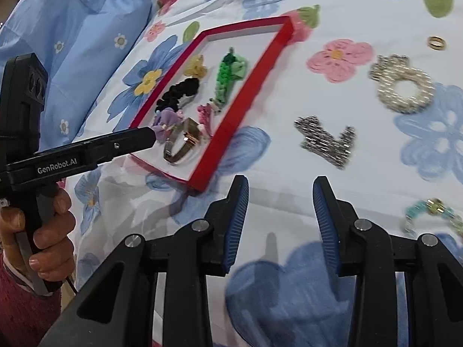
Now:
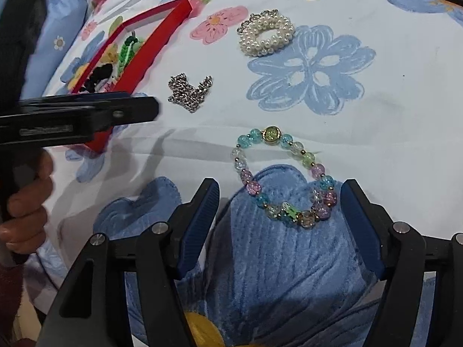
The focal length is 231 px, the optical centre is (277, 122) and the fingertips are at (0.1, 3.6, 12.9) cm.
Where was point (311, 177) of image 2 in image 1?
[462, 244]
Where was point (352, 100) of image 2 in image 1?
out of view
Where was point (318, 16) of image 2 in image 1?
[449, 74]
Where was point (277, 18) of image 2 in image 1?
[414, 70]
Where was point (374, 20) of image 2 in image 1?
out of view
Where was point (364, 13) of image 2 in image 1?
out of view
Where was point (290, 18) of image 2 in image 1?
[427, 73]
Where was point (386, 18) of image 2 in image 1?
out of view
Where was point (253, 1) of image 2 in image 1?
[376, 39]
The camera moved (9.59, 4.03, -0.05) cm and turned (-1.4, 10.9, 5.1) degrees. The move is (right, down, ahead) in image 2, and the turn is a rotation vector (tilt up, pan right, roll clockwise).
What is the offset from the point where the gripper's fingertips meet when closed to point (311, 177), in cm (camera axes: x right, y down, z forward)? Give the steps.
In image 1: (462, 244)
Lens distortion: too large to triangulate
Estimated depth ≈ 13.1 cm
Right of the camera ≈ 2.0 cm
Down from the camera ≈ 3.3 cm
From the fingertips = (right, down, depth) − fingertips = (2.0, 3.3, 13.1) − (0.1, 3.6, 12.9) = (1.9, -0.3, 0.2) cm
If I closed now, would that point be between the fingertips? yes
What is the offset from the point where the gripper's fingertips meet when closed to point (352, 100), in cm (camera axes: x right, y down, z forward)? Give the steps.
In image 1: out of view, so can't triangulate
Estimated depth ≈ 15.8 cm
Right of the camera ≈ 5.3 cm
Down from the camera ≈ -1.6 cm
From the fingertips = (right, down, depth) − fingertips = (5.3, -1.6, 15.8) − (0.1, 3.6, 12.9) = (5.2, -5.2, 2.9) cm
If I closed now, would that point be between the fingertips? no
